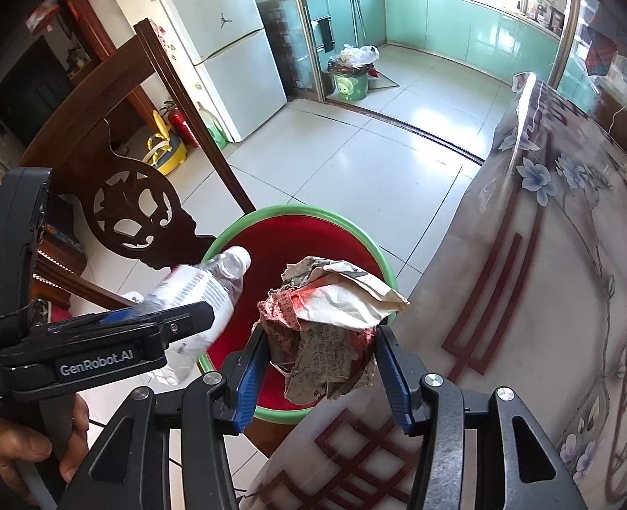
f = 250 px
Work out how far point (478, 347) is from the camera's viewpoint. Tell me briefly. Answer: The range from the camera to point (478, 347) is 0.14 m.
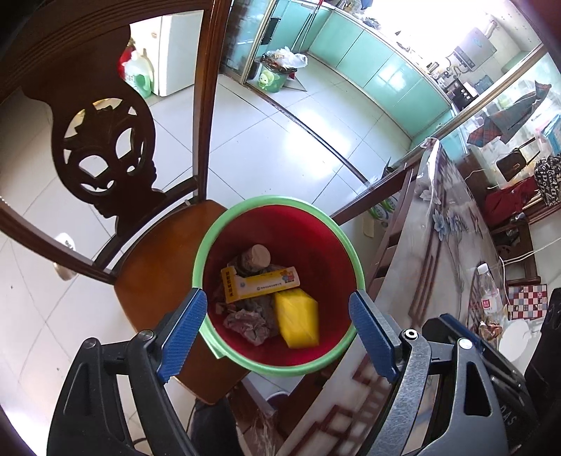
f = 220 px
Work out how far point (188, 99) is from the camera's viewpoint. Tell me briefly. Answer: The range from the camera to point (188, 99) is 1.13 m.
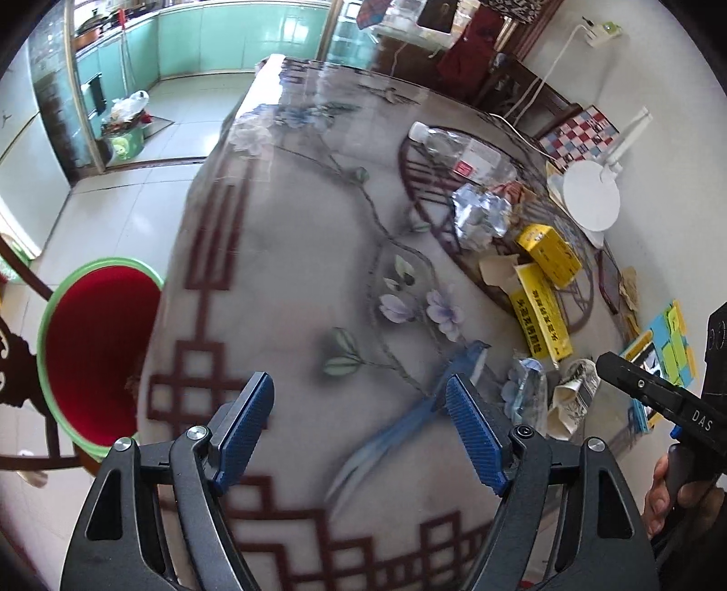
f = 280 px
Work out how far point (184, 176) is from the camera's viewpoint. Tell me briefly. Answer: The range from the camera to point (184, 176) is 1.10 m.
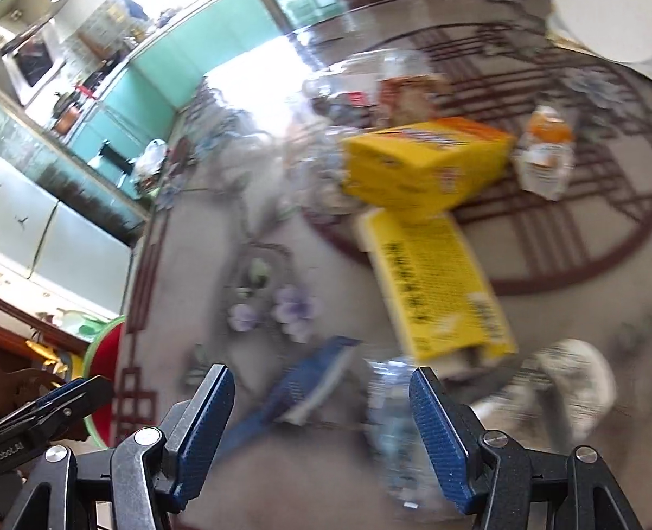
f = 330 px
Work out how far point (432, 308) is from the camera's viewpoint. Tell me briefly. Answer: The range from the camera to point (432, 308) is 0.18 m.
